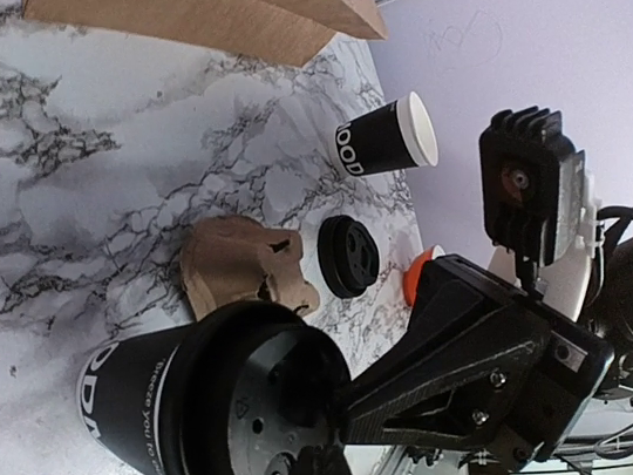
Work out how far the point at (163,46) is from the camera's viewpoint. I need it in inches. 10.3
which of the point at (184,364) and the point at (199,267) does the camera see from farther away point at (199,267)
How much distance lies between the point at (434,199) and the point at (199,267), point to point, in inches? 23.8
What is the true 3D distance from the point at (184,364) to the point at (163,46), in inches? 9.8
What depth would a depth sensor at the camera report for the point at (340,36), in inches? 22.4
At what distance from the camera does the point at (434,199) appear, in inches? 29.7
